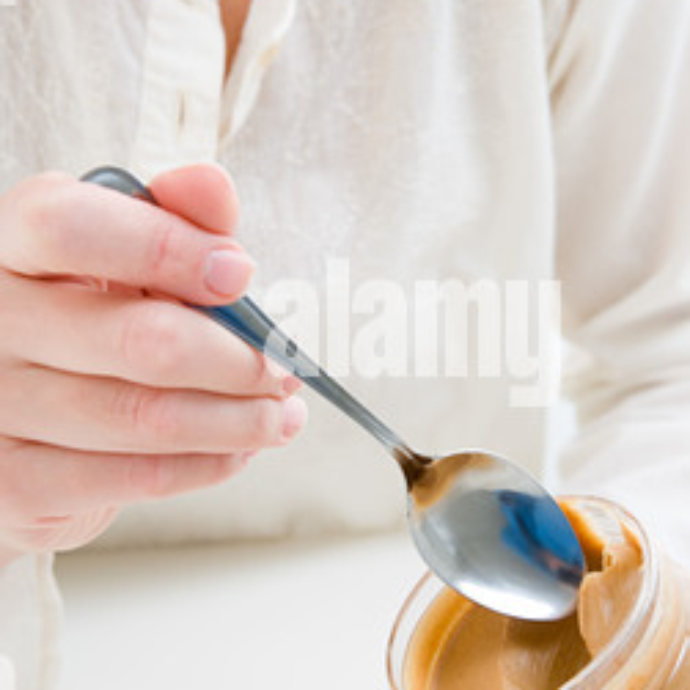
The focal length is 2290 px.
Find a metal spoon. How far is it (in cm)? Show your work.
Pixel: (441, 493)
Edges: (89, 174), (573, 608)
Size in the image = √((573 − 89)² + (608 − 174)²) = 650 px
Real size ≈ 16.9 cm
Depth = focal length × real size / size in the image = 2290 × 16.9 / 650 = 59.5 cm
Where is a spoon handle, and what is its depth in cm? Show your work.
Pixel: (270, 336)
Edges: (94, 171), (408, 465)
Size in the image = √((408 − 94)² + (465 − 171)²) = 430 px
Real size ≈ 10.9 cm
Depth = focal length × real size / size in the image = 2290 × 10.9 / 430 = 58.0 cm
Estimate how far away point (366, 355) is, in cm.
82.2
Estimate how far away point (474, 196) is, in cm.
82.7
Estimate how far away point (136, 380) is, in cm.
57.9
